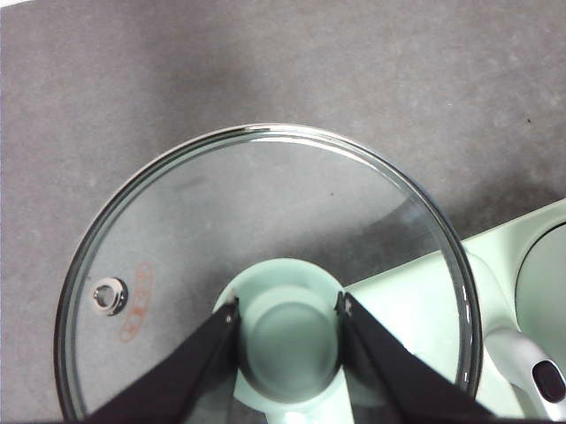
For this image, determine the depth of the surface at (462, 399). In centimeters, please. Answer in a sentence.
I'd say 7.1 centimeters.
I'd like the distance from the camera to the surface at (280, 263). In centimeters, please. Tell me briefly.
Somewhere near 11.6 centimeters.
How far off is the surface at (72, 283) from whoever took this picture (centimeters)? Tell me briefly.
13.9 centimeters.
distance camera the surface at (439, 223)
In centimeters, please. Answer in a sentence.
It's 15.8 centimeters away.
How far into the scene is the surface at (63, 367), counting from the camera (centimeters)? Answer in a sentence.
The depth is 13.4 centimeters.
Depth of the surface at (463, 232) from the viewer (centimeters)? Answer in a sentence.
The camera is 38.9 centimeters from the surface at (463, 232).
